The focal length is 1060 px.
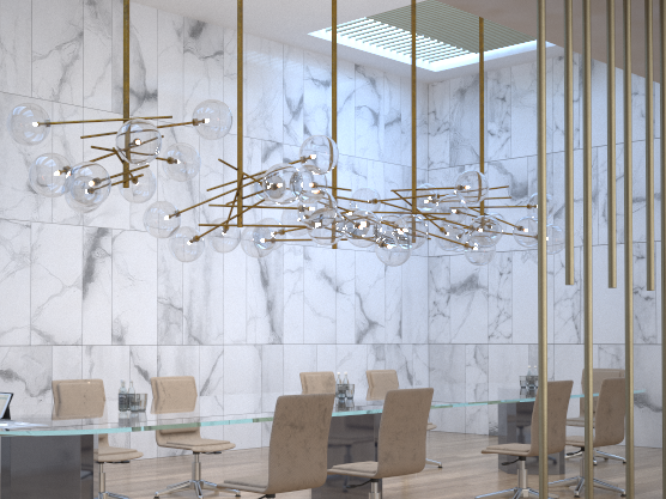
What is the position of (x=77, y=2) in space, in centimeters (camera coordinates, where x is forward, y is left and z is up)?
(1112, 267, 257)

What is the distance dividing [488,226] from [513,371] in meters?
5.61

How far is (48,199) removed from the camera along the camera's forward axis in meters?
10.7

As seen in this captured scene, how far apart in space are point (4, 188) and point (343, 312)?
17.0 ft

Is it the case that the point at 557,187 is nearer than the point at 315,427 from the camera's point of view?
No

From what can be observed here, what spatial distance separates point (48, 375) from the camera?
10540mm

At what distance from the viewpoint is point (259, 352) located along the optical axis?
12791 mm

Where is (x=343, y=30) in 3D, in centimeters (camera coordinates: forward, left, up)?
(1327, -11, 268)

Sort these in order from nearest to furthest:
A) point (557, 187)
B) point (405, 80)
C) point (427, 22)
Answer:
point (427, 22) < point (557, 187) < point (405, 80)

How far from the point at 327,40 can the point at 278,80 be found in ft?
2.54

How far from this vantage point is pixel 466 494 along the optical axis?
897cm

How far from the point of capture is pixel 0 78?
34.0ft

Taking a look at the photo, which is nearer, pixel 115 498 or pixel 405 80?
pixel 115 498

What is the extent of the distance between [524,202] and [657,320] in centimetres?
241

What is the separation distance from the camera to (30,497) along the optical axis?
20.3ft

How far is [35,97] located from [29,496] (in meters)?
5.51

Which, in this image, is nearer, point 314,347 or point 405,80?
point 314,347

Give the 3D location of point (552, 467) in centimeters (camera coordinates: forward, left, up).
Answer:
(1039, -213, -212)

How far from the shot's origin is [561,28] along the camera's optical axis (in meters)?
4.17

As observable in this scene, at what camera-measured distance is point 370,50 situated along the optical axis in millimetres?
13918

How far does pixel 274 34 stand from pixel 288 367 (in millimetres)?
4073

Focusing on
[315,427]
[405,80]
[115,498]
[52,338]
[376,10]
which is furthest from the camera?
[405,80]

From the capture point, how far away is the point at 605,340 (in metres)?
13.6
